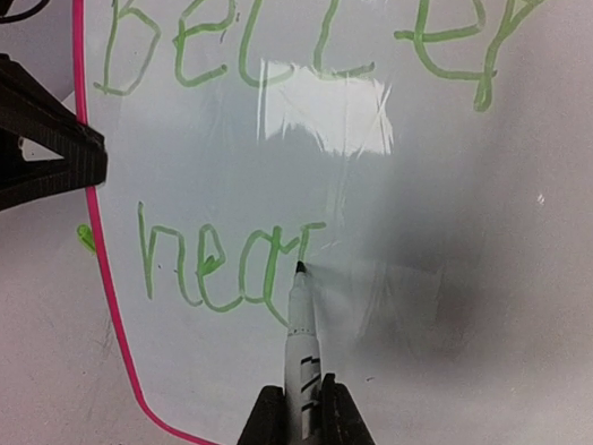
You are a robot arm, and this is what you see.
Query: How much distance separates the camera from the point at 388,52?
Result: 106 mm
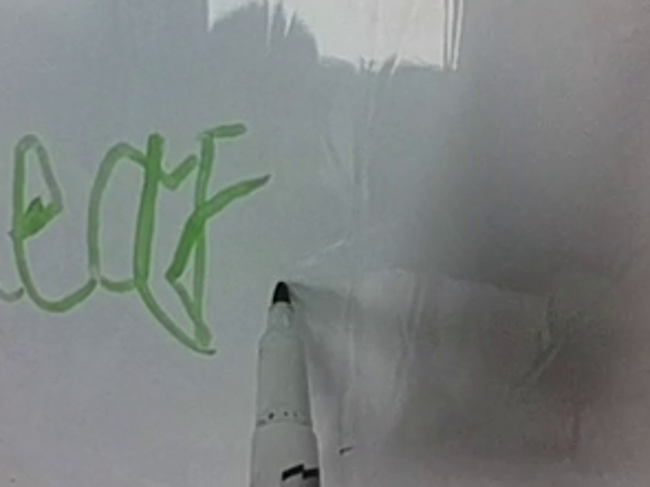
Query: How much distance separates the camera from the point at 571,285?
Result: 127 mm
